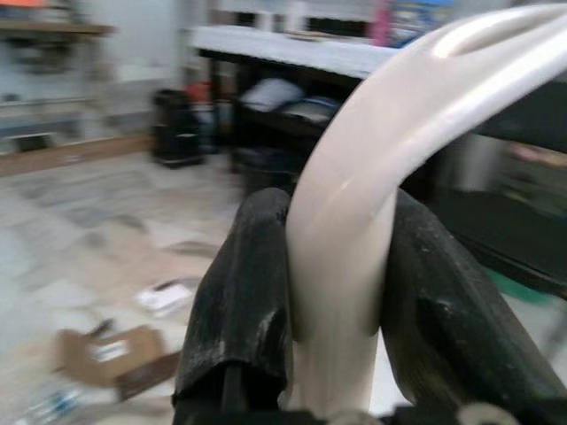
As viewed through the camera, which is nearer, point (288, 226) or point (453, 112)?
point (288, 226)

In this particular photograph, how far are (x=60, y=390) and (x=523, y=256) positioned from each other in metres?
1.129

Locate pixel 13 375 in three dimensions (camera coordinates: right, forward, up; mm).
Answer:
(-671, 874, -413)

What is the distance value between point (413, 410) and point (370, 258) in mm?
37

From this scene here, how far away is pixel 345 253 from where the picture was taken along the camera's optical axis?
0.064 m

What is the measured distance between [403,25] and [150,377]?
137.0 centimetres

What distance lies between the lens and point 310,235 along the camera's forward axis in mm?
64

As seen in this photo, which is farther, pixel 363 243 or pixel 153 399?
pixel 153 399

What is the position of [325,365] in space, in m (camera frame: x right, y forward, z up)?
(0.009, 0.077, -0.034)

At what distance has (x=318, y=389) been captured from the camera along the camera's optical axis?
81 millimetres

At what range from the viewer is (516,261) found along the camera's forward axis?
81.5 cm

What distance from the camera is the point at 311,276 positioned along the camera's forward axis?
0.217 feet

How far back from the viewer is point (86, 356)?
0.886 meters

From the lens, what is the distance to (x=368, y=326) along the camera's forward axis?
7.4cm

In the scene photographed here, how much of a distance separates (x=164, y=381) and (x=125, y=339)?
17.9 centimetres

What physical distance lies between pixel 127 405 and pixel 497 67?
0.986m

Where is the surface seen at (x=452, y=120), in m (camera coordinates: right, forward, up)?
(0.043, 0.093, 0.023)

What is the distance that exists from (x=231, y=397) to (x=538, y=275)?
913mm

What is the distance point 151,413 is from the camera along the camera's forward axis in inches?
32.36

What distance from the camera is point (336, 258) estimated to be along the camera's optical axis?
0.064 m

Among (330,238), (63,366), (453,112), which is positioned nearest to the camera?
(330,238)

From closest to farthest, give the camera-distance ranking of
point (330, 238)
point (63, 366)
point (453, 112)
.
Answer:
point (330, 238) → point (453, 112) → point (63, 366)
